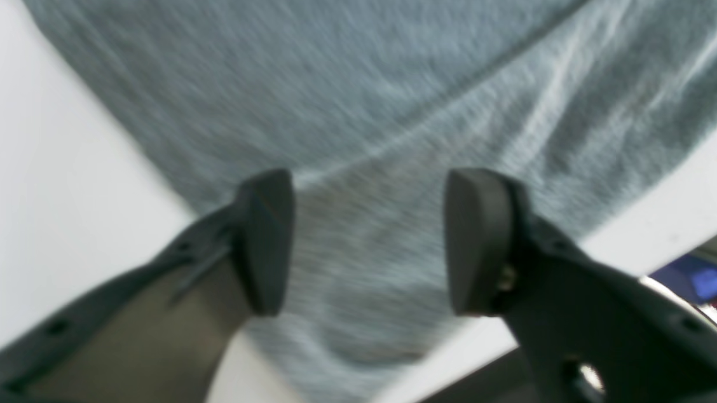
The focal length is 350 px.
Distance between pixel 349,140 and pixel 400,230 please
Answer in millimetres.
Somewhere around 57 mm.
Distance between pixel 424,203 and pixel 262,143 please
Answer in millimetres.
Somewhere around 96 mm.
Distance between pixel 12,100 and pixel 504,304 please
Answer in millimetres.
Somewhere around 267 mm.
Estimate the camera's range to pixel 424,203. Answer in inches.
Maybe 7 in.
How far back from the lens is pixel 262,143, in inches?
Estimated at 8 in.
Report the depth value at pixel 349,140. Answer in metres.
0.19 m, roughly.
